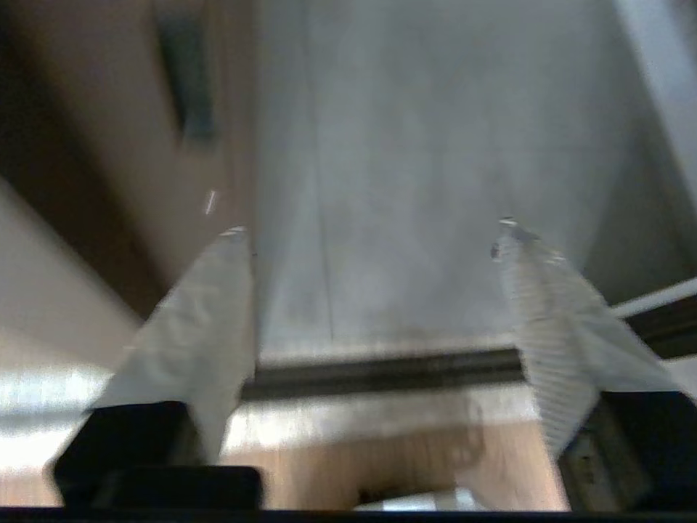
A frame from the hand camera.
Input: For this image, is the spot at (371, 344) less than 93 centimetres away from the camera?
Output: Nope
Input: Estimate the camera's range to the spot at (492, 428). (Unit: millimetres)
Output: Approximately 1174 millimetres.
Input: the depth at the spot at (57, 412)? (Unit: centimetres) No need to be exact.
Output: About 109 centimetres.
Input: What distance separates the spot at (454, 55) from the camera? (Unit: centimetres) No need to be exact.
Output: Approximately 156 centimetres.
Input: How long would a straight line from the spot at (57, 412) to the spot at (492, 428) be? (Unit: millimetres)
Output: My estimate is 1060 millimetres.
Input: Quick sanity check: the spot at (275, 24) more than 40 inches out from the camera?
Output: Yep
